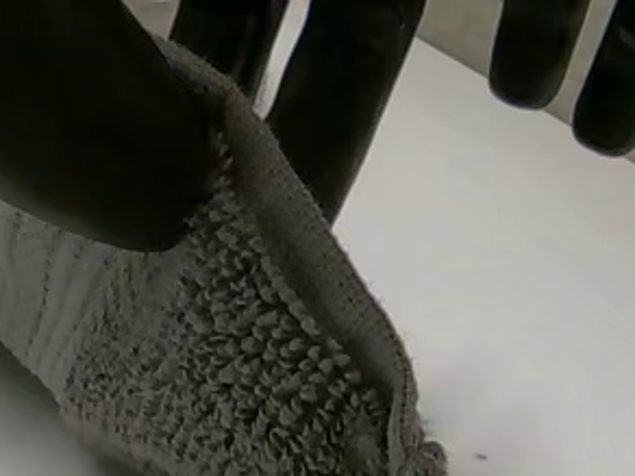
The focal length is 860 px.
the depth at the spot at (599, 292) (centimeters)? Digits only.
50.2

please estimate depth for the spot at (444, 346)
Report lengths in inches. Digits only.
16.9

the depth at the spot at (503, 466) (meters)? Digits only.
0.382

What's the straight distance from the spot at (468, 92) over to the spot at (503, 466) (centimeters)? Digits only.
33.5

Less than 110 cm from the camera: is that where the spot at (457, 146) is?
yes

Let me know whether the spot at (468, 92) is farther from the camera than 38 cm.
yes

